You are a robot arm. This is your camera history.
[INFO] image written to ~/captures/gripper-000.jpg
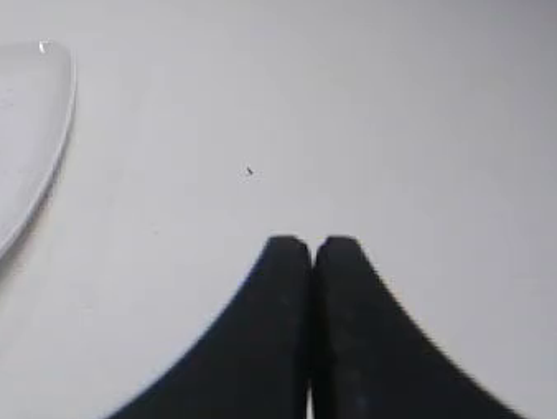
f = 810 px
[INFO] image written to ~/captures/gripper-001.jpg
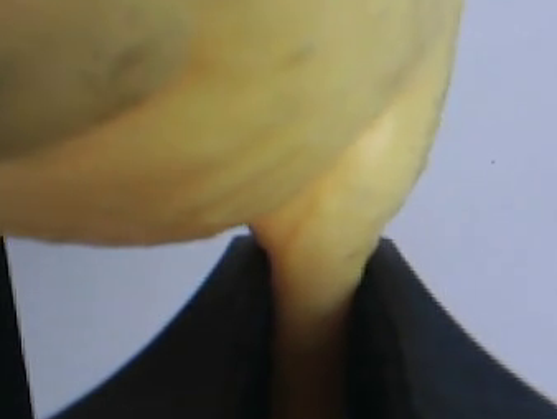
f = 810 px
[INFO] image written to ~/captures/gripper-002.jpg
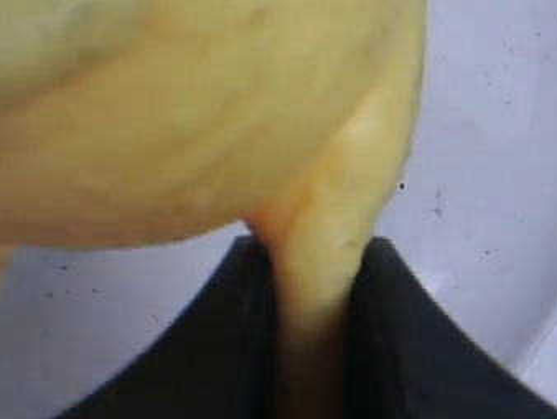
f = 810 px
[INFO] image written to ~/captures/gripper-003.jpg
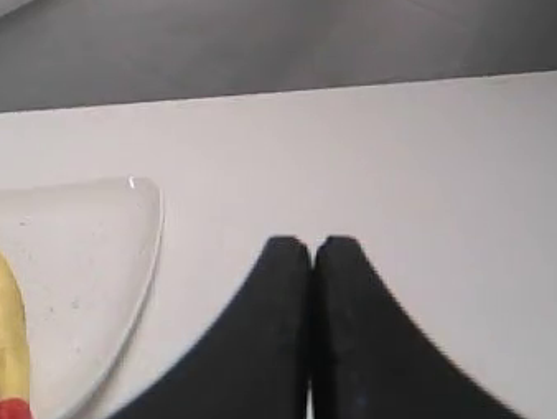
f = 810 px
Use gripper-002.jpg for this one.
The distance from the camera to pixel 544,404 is 76 mm.
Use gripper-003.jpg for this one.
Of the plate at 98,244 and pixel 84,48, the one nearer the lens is the plate at 98,244.
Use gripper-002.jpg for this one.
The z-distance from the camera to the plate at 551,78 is 268 mm.
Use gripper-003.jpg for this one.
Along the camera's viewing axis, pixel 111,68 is 954 mm out.
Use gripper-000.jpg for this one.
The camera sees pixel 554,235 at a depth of 388 mm.
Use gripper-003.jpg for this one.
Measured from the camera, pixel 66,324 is 452 mm away.
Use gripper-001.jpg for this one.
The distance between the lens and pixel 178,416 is 72 mm.
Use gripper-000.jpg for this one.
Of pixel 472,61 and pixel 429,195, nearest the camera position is pixel 429,195.
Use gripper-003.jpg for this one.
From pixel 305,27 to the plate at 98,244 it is 499 mm.
